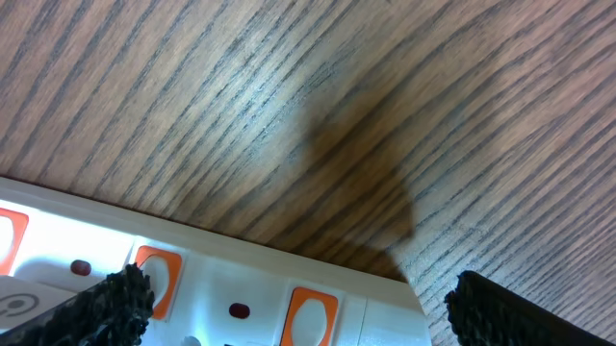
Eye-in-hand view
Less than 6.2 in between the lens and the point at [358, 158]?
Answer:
yes
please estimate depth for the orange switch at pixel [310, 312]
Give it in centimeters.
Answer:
10.1
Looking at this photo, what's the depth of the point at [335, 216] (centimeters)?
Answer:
11.7
